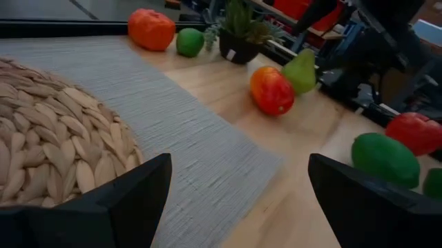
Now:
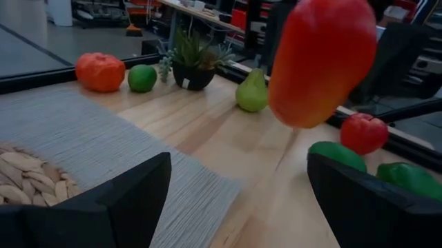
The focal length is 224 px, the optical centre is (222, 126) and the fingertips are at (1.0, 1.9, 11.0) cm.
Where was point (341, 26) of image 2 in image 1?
out of view
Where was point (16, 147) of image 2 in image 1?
[76, 85]
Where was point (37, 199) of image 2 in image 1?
[94, 135]
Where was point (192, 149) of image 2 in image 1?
[234, 119]
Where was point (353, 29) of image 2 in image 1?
out of view
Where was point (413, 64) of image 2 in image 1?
out of view
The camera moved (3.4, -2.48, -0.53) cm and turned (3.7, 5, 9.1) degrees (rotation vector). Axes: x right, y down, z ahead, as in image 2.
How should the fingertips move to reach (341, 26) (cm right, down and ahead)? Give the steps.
In image 1: out of view, so can't triangulate
Depth ≈ 12.1 cm
Right of the camera = (x − centre x) × depth / focal length = (341 − 222) × 12.1 / 224 = 6.4 cm
Down from the camera = (y − centre y) × depth / focal length = (26 − 126) × 12.1 / 224 = -5.4 cm
From the fingertips = (right, down, depth) − fingertips = (6.4, -5.4, 12.1) − (1.0, 1.9, 11.0) = (5.4, -7.3, 1.1) cm
Between the fingers? no
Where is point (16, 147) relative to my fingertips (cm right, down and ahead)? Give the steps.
In image 1: (76, 85)
Lens distortion: small
With the camera's turn undone = (76, 85) rotated by (-3.7, -5, -9.1) degrees = (44, 124)
Shift in x = 44 − 16 = 28 px
Pixels from centre = 44 − 222 = -178 px
Depth = (focal length × move right − pixels from centre × move ahead) / shift = (224 × 3.4 − (-178) × (-0.53)) / 28 = (761.6 − 94.34) / 28 = 667.26 / 28 = 23.8 cm
Right of the camera ≈ -22.1 cm
Down from the camera ≈ 2.4 cm
From the fingertips = (right, down, depth) − fingertips = (-22.1, 2.4, 23.8) − (1.0, 1.9, 11.0) = (-23.1, 0.5, 12.8) cm
Between the fingers? no
